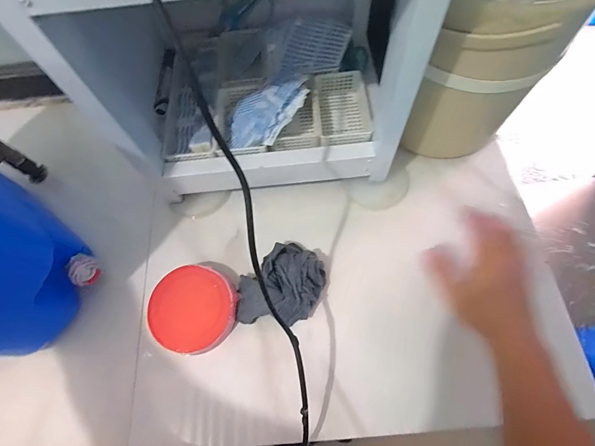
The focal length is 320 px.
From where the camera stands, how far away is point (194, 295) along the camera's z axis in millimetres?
452

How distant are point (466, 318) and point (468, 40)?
0.320 m

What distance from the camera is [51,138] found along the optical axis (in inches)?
23.71

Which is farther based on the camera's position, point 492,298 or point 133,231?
point 133,231

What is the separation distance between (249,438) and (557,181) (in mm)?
1844

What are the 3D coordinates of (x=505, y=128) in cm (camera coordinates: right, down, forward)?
(129.7, -59.0, 199.1)

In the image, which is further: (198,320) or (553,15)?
(198,320)

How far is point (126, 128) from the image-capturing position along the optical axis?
0.373 metres

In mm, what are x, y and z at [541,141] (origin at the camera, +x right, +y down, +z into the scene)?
(1433, -479, 1881)

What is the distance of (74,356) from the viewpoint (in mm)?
457

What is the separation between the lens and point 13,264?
1.255ft

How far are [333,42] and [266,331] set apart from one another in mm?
462

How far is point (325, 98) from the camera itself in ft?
1.713

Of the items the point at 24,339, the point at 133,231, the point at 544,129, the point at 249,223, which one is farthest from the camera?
the point at 544,129

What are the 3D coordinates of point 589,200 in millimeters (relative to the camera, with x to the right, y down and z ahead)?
(1323, -103, 1448)

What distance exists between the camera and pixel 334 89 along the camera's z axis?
0.524 metres

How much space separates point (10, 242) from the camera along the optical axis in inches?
14.73

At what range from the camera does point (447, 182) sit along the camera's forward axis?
510 mm

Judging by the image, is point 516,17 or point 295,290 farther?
point 295,290

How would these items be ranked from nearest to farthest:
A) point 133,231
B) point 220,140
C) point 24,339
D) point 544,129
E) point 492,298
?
point 220,140 < point 492,298 < point 24,339 < point 133,231 < point 544,129

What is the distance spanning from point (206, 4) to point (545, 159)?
1950 millimetres

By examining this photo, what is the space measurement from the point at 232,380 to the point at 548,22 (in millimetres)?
544

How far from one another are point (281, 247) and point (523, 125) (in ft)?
7.145
